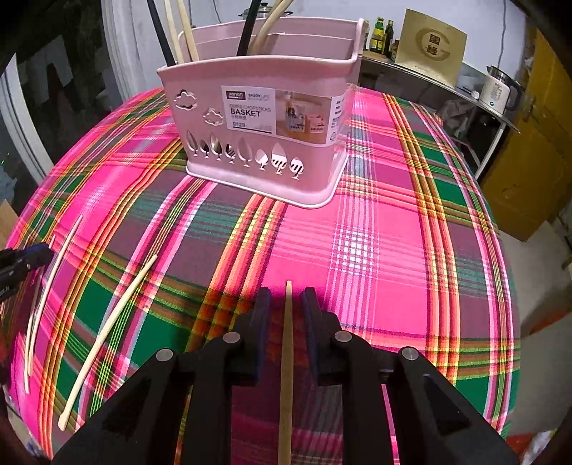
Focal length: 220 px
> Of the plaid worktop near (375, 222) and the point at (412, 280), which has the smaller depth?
The point at (412, 280)
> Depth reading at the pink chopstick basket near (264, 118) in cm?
About 12.1cm
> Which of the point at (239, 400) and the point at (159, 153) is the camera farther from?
The point at (159, 153)
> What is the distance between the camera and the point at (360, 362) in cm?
About 6.3cm
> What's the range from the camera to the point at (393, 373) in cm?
About 6.2cm
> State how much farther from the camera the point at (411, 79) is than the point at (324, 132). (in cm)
About 73.6cm
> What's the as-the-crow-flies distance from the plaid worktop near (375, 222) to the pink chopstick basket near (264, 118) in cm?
About 10.8cm
